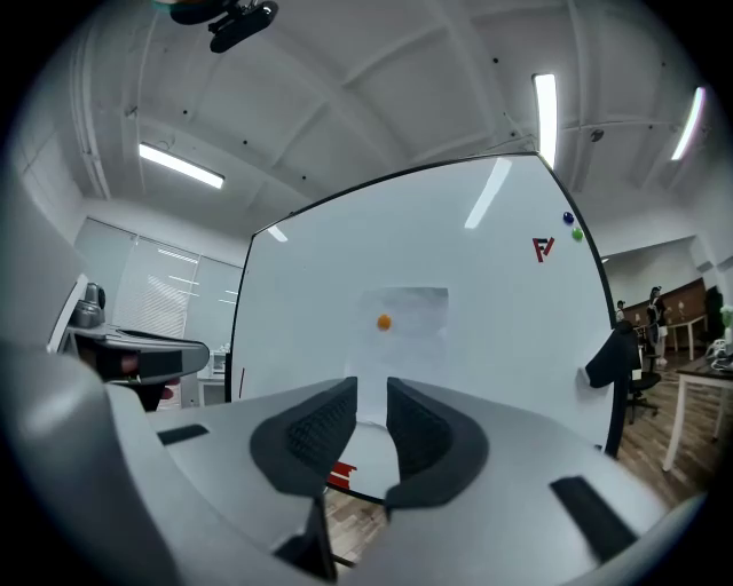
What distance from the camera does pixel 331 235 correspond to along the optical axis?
0.532 m

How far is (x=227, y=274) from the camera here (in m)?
2.611

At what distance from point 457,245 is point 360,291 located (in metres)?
0.255

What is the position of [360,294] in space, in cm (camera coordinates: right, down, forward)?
(-2.1, 0.7, 42.7)

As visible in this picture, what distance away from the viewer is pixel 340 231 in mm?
519

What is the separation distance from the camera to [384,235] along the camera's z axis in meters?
0.449

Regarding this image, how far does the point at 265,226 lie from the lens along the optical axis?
338.1 cm

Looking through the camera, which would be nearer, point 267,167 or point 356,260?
point 356,260

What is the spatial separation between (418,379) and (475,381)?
0.111m

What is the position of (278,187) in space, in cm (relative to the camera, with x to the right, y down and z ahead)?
(-160.9, -188.3, 261.9)

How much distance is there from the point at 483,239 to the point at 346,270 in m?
0.349

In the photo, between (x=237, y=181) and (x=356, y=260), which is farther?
(x=237, y=181)

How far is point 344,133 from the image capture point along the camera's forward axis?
1.958 m

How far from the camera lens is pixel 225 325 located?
2.502m

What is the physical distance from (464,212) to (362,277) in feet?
1.004

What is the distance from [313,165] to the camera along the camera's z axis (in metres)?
2.462

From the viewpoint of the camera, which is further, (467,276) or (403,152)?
(403,152)

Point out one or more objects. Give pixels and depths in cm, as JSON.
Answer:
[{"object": "sheet", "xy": [404, 311], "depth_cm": 36.9}]
